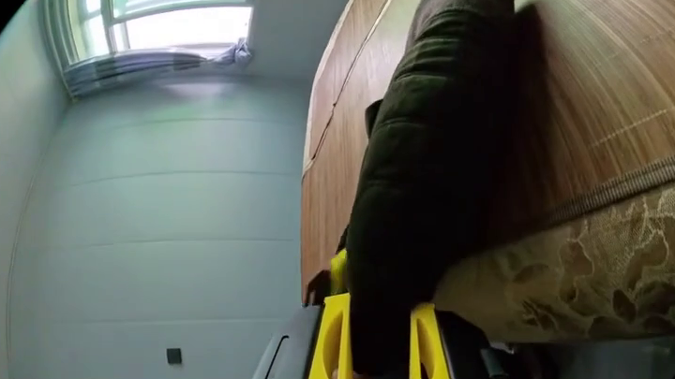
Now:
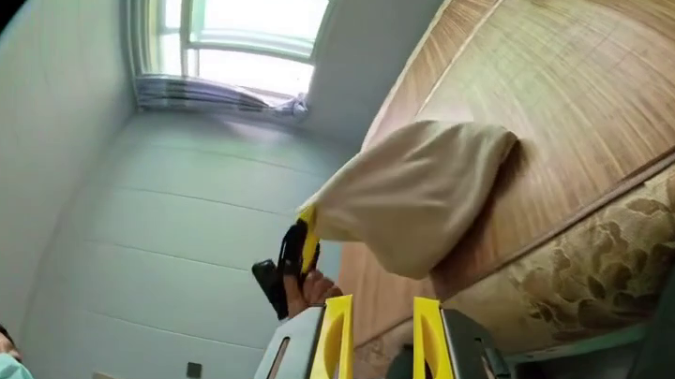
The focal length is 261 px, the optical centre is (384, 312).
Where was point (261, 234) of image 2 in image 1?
[218, 197]
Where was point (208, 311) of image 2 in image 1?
[178, 292]
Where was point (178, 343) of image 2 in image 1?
[155, 332]
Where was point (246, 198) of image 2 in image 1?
[196, 162]
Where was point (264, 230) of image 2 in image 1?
[221, 192]
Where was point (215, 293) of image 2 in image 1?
[181, 272]
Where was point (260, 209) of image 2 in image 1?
[212, 170]
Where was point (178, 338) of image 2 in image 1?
[154, 327]
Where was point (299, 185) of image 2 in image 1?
[252, 136]
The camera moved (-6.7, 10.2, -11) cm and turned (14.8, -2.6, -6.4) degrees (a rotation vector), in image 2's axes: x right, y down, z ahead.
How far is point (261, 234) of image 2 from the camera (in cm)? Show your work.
Same point in image 1: (218, 197)
Lens distortion: too large to triangulate
Depth by eye ~ 185.7 cm
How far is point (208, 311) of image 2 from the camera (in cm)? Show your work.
Same point in image 1: (178, 292)
Lens distortion: too large to triangulate
Depth by eye ~ 158.0 cm
